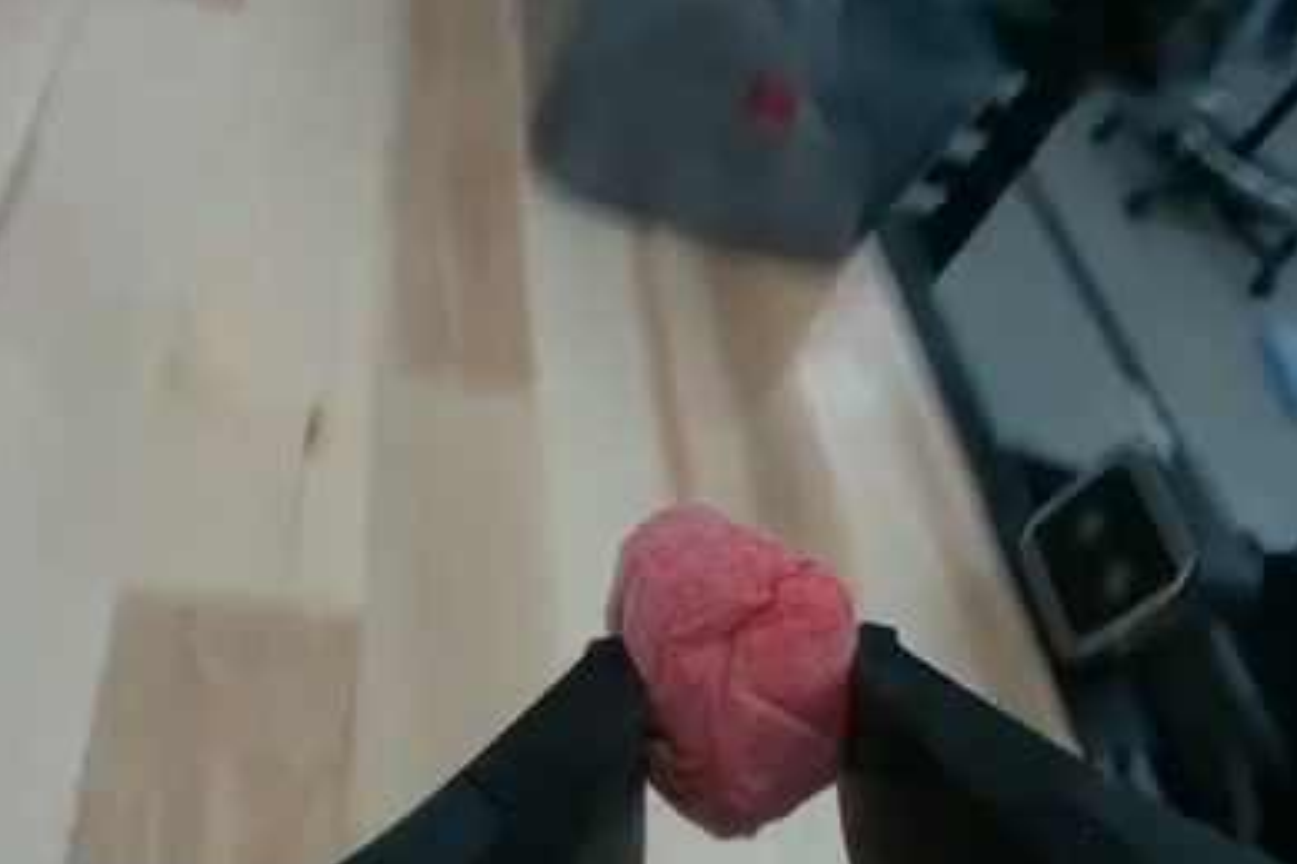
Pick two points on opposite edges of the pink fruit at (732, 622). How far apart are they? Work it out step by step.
True size ≈ 3.1 cm
Edges: (699, 506), (786, 811)
Size in pixels = sqrt((786 - 699)^2 + (811 - 506)^2) = 317 px
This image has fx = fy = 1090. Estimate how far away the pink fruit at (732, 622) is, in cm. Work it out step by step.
Distance from the camera = focal length * true size / size in pixels = 1090 * 3.1 / 317 = 10.7 cm
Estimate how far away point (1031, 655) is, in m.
0.30
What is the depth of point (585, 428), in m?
0.29
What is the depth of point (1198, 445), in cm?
223.0
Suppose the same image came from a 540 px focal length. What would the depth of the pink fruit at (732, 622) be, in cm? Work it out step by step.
Distance from the camera = focal length * true size / size in pixels = 540 * 3.1 / 317 = 5.3 cm
